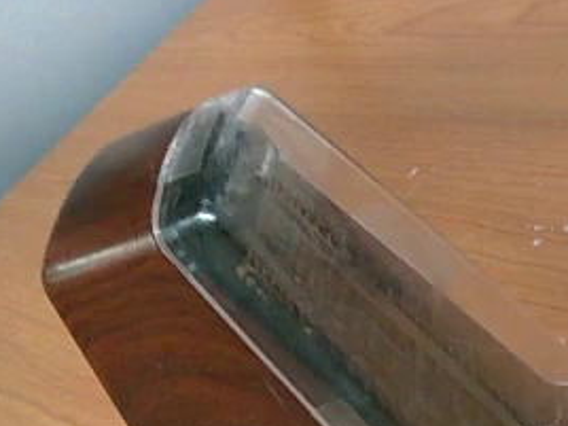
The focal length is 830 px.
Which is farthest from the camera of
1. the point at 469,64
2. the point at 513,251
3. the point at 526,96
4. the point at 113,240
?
the point at 469,64

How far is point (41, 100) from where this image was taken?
84.9cm

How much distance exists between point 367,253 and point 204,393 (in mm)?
40

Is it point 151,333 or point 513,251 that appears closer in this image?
point 151,333

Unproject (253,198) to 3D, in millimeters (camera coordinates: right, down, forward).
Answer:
(-4, -2, 137)

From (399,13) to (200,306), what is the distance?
0.506m

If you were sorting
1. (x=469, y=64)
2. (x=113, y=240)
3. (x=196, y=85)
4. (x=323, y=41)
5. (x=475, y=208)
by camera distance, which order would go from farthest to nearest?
(x=196, y=85) > (x=323, y=41) > (x=469, y=64) > (x=475, y=208) > (x=113, y=240)

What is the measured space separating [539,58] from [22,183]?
46.8 cm

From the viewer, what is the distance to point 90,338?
14.2cm

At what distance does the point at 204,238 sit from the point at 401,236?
0.180 ft

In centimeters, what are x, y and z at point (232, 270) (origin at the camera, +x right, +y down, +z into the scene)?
(-0.8, 0.9, 13.0)

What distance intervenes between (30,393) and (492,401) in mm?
392

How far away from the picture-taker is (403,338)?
15.3cm

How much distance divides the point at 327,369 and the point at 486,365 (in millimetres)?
54

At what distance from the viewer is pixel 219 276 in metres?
0.130

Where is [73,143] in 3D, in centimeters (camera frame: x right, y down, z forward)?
(-17.7, -5.9, 75.8)

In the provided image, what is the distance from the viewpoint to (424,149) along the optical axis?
464 millimetres

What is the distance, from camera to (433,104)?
49.2 centimetres

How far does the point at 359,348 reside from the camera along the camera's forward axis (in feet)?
0.463

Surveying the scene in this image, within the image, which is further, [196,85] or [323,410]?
[196,85]

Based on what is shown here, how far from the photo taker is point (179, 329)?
13.6cm

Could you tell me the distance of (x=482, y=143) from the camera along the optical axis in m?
0.438

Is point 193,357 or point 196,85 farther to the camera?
point 196,85
